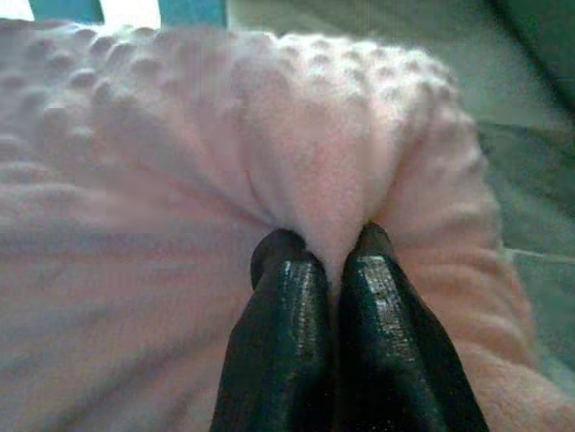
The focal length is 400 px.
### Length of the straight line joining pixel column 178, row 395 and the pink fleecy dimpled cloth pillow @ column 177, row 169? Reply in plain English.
The vector from pixel column 178, row 395 to the pink fleecy dimpled cloth pillow @ column 177, row 169 has a length of 58 millimeters.

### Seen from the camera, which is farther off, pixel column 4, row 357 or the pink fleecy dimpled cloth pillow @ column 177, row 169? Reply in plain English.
Of the two, pixel column 4, row 357 and the pink fleecy dimpled cloth pillow @ column 177, row 169, the farther is the pink fleecy dimpled cloth pillow @ column 177, row 169.

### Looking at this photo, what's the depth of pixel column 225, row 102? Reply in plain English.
The range from the camera to pixel column 225, row 102 is 113 millimeters.

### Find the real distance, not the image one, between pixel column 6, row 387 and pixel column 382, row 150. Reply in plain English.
Measured in 3D, the distance from pixel column 6, row 387 to pixel column 382, row 150 is 101 millimeters.

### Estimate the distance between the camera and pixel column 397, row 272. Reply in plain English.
By my estimate, pixel column 397, row 272 is 69 millimeters from the camera.

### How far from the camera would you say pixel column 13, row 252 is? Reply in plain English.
The distance between the lens and pixel column 13, row 252 is 98 millimeters.

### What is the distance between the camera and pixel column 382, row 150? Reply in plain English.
Measured from the camera, pixel column 382, row 150 is 103 millimeters away.

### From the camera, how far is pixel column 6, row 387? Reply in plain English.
Pixel column 6, row 387 lies at roughly 85 millimeters from the camera.

